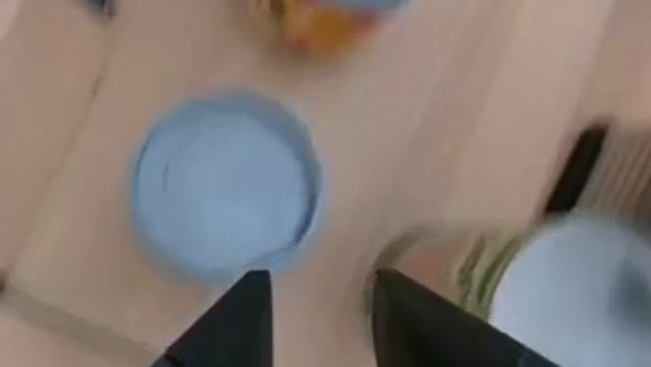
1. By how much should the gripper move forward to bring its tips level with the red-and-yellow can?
approximately 5.7 inches
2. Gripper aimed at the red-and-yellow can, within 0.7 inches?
no
